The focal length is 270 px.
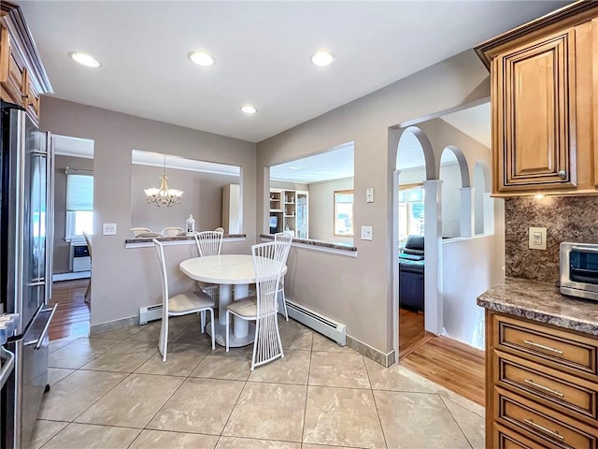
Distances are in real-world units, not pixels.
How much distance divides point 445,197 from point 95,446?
252 inches

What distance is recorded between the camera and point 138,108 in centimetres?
276

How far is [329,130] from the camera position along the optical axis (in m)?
2.81

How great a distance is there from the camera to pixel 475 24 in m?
1.52

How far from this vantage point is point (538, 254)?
1569 mm

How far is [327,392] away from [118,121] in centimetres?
334

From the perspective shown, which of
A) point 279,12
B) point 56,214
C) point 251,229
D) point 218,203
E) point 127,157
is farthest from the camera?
point 218,203

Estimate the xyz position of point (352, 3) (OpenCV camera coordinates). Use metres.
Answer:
(0.28, -1.14, 1.37)

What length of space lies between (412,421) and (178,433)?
141 cm

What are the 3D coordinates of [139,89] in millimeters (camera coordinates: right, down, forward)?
(-1406, -1192, 2346)

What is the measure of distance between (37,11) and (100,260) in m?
2.17

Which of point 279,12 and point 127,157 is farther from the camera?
point 127,157

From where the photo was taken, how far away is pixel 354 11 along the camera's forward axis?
56.3 inches

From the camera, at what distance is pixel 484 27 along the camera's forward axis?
5.08ft

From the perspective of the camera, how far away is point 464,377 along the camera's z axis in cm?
212

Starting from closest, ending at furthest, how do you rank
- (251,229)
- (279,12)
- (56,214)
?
(279,12) → (251,229) → (56,214)

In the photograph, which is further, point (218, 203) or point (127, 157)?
point (218, 203)

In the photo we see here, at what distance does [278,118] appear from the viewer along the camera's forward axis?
3.01 meters

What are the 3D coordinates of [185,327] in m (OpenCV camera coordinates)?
(-1.27, 1.16, 2.98)

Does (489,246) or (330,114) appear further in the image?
(489,246)

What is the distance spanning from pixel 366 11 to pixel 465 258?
325 centimetres

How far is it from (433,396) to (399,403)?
0.93 feet

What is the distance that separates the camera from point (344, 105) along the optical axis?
2.62 metres
